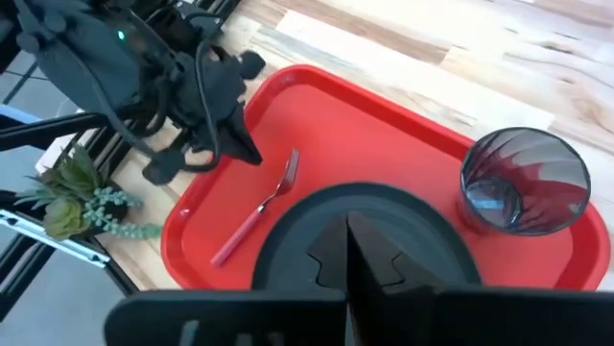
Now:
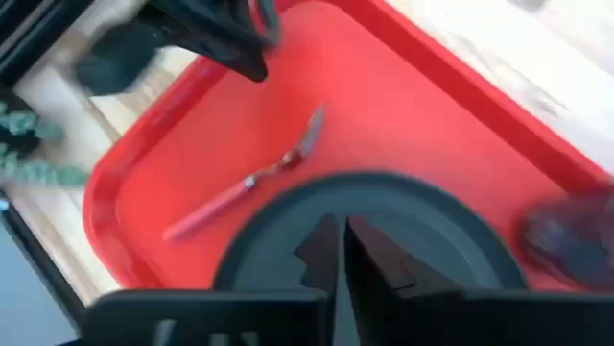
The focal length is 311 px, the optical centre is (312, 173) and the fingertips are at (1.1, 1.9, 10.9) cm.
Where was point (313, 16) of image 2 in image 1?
[291, 98]
